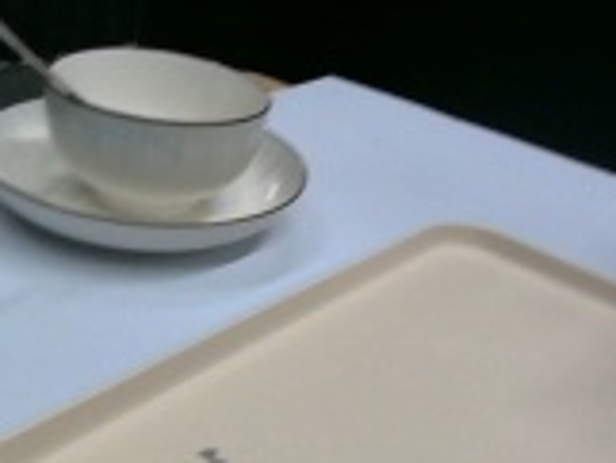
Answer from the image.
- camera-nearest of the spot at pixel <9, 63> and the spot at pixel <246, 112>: the spot at pixel <246, 112>
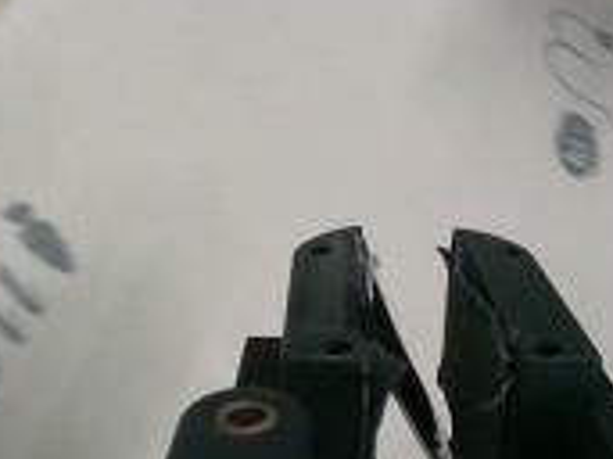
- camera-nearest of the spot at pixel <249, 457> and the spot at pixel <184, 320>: the spot at pixel <249, 457>
